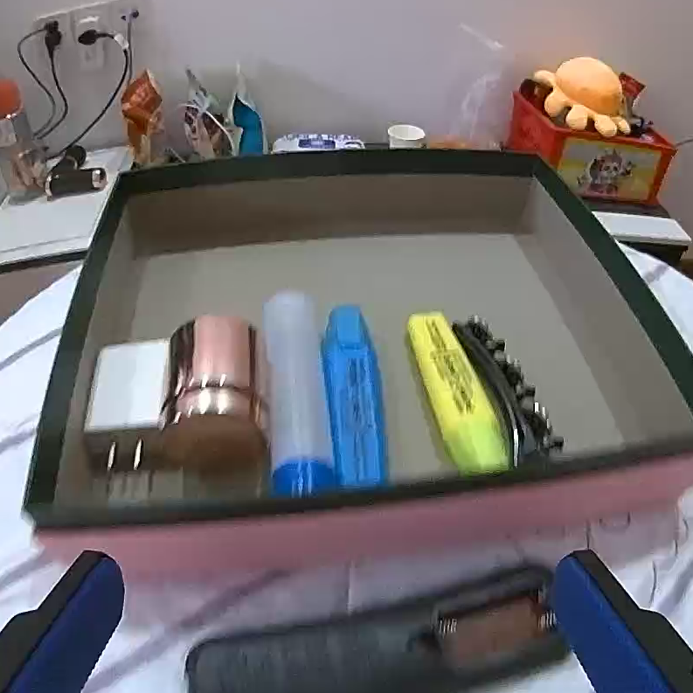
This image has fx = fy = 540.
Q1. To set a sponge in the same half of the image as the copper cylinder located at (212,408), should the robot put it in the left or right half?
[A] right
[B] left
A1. [B] left

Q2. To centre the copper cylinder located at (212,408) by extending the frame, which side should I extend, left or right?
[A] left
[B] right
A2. [A] left

